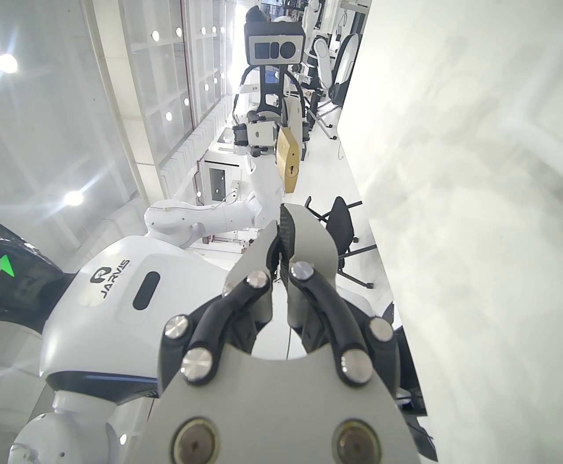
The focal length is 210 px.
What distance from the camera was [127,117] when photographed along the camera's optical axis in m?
3.277

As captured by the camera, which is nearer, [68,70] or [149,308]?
[149,308]

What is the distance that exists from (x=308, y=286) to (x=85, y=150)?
4109mm

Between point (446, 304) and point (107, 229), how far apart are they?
13.919ft

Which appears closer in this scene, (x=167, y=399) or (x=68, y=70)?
(x=167, y=399)

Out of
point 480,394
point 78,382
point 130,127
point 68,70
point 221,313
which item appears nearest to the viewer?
point 221,313

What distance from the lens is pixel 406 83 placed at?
39.9 cm

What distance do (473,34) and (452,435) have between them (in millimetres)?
503

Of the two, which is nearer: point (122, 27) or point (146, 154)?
point (122, 27)

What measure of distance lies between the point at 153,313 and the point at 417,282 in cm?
42.8

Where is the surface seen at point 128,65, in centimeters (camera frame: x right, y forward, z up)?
(-220.3, 283.7, 228.8)

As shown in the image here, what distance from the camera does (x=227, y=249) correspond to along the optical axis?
552.5cm

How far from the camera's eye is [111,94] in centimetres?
299.0

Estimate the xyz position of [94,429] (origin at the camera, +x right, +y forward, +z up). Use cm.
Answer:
(-29.0, 28.4, -32.0)

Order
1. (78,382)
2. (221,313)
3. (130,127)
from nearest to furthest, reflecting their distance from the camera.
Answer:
(221,313), (78,382), (130,127)

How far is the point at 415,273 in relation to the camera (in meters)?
0.330

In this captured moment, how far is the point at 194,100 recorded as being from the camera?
5.003 meters

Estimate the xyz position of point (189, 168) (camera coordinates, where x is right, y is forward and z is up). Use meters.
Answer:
(-2.237, 5.119, 1.351)

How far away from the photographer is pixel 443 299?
0.892 feet

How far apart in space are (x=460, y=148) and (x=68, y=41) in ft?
13.606

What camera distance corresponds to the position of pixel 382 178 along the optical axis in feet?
1.515

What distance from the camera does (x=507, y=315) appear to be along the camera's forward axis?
19.0 centimetres

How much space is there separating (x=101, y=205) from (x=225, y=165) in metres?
2.981
